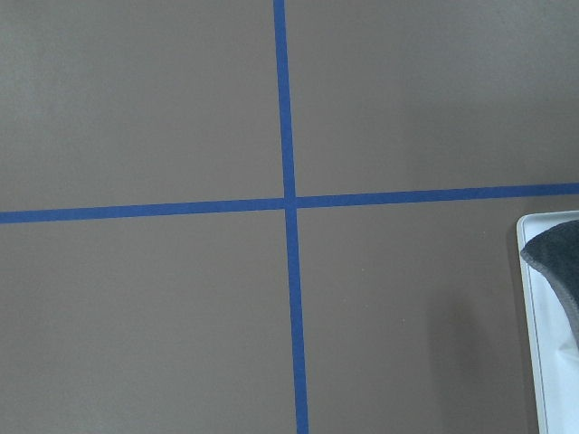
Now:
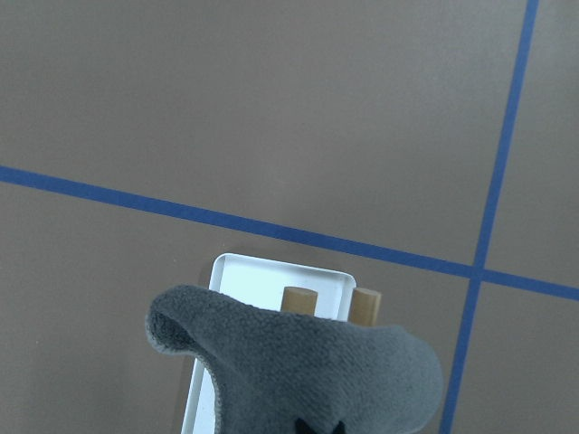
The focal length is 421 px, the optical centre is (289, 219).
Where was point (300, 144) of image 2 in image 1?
[550, 115]
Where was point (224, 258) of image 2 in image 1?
[523, 219]
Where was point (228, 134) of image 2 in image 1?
[493, 124]
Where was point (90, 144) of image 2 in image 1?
[396, 161]
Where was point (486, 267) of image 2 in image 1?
out of view
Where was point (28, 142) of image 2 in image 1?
[354, 172]
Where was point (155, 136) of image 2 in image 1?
[441, 142]
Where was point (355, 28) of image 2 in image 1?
[562, 14]
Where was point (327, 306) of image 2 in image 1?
out of view
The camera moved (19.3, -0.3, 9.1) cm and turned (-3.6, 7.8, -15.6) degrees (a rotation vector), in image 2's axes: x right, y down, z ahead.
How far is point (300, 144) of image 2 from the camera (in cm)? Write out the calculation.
In image 1: (550, 115)
Lens distortion: small
Without the rotation = (550, 115) rotated by (3.6, -7.8, 15.6) degrees = (500, 158)
Disparity in x = 500 - 300 = 200 px
Pixels from centre = 500 - 289 = 211 px
Depth = (focal length * move right - pixels from centre * move ahead) / disparity = (421 * 19.3 - 211 * 9.1) / 200 = (8125.3 - 1920.1) / 200 = 6205.2 / 200 = 31.0 cm
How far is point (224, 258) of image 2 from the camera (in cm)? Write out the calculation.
In image 1: (523, 219)
Lens distortion: small
Without the rotation = (523, 219) rotated by (3.6, -7.8, 15.6) degrees = (449, 245)
Disparity in x = 449 - 224 = 225 px
Pixels from centre = 449 - 289 = 160 px
Depth = (focal length * move right - pixels from centre * move ahead) / disparity = (421 * 19.3 - 160 * 9.1) / 225 = (8125.3 - 1456) / 225 = 6669.3 / 225 = 29.6 cm
